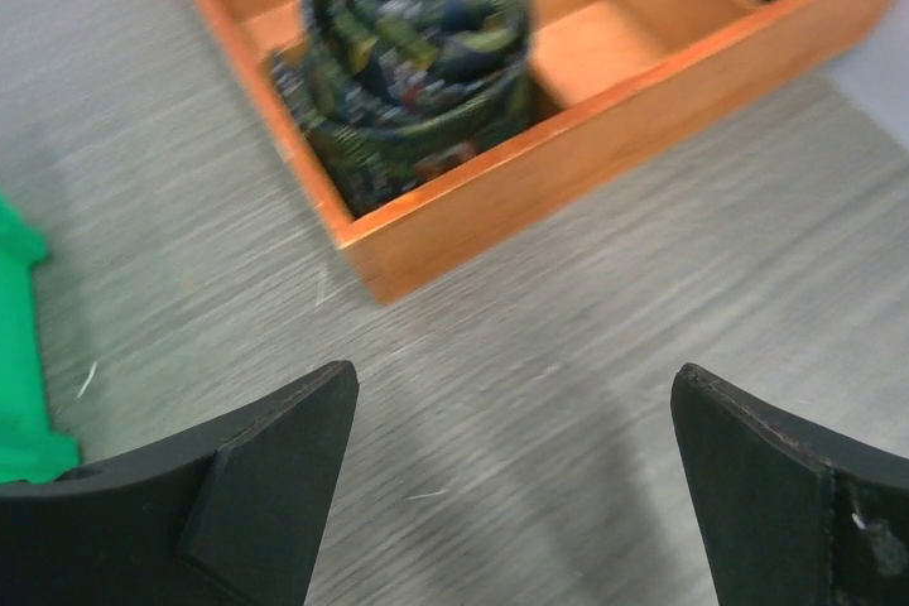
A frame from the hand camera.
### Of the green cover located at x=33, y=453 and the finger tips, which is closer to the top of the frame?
The finger tips are closer to the top edge than the green cover located at x=33, y=453.

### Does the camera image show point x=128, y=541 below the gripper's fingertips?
Yes.

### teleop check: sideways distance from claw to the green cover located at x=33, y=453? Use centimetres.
Probably 14.7 cm to the left.

